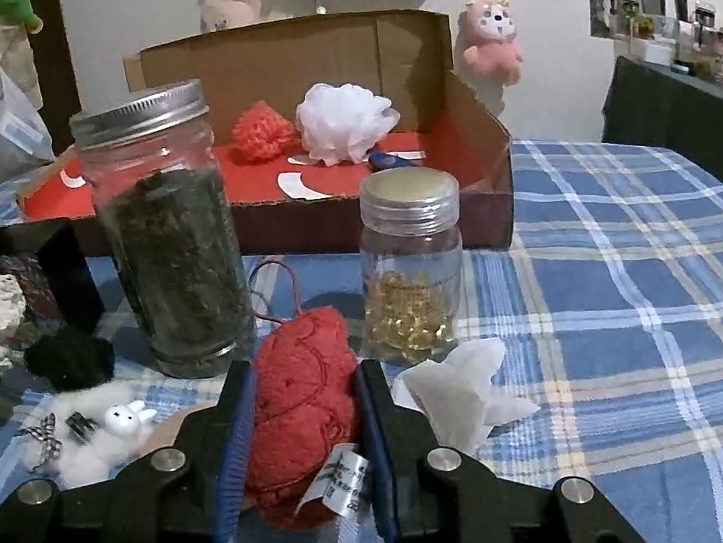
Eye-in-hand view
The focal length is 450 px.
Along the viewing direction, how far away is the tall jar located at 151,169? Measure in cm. Maybe 15.5 cm.
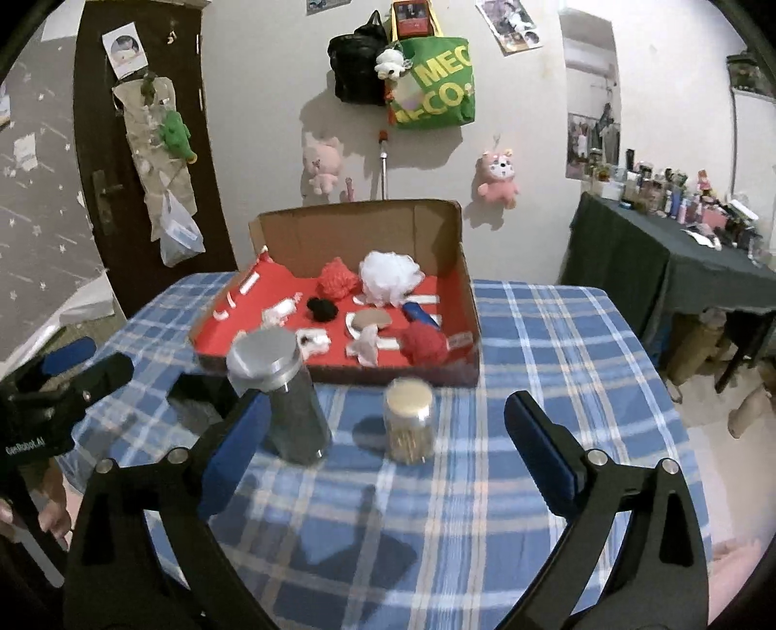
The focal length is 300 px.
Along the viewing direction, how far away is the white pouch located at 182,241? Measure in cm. Maybe 102.5 cm.
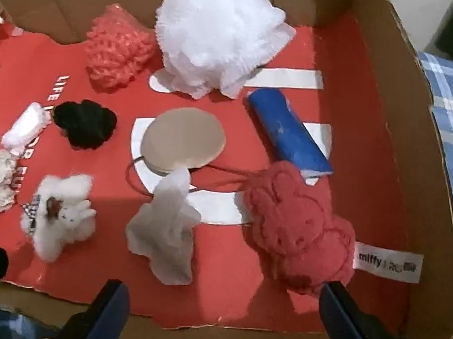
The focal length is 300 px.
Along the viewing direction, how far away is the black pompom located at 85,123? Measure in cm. Maybe 18.1 cm.
